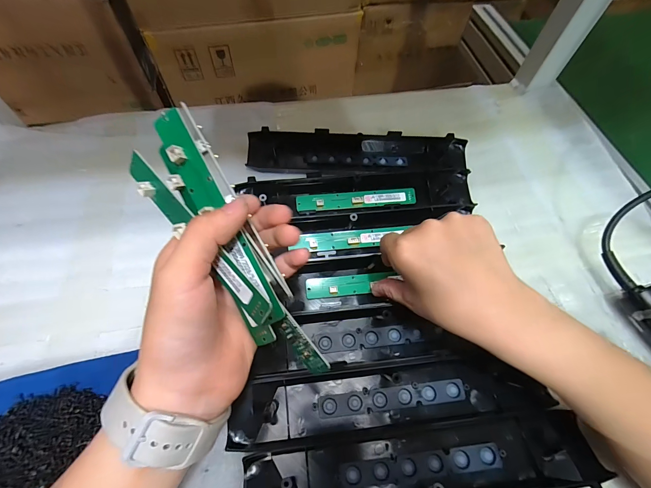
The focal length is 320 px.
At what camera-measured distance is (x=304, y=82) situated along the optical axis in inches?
37.53

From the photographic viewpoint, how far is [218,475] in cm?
24.6

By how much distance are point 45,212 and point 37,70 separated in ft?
3.066

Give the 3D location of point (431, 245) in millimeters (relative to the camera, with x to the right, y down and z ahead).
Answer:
(74, 1, 221)

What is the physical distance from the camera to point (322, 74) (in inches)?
37.12

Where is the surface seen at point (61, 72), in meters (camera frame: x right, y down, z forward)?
(-0.799, -0.519, 0.958)

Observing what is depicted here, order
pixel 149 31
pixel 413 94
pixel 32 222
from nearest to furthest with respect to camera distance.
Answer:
pixel 32 222, pixel 413 94, pixel 149 31

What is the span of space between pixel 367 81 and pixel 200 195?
39.30 inches

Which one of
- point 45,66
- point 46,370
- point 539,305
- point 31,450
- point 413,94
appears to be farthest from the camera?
point 45,66

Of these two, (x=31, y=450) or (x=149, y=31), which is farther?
(x=149, y=31)

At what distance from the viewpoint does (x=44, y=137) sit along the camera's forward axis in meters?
0.402

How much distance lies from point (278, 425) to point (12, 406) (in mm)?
217

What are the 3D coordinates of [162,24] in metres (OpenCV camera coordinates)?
(-0.385, -0.519, 0.747)

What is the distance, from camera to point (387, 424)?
26.4 centimetres

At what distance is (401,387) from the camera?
27.6 centimetres

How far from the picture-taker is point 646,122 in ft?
3.499

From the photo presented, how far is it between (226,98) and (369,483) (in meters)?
0.977

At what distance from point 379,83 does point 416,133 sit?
71.5 cm

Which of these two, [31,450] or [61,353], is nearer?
[31,450]

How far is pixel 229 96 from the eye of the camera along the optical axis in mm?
928

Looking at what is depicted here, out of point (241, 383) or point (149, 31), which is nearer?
point (241, 383)

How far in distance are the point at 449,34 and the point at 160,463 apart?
3.863 ft

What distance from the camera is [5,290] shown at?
311 millimetres
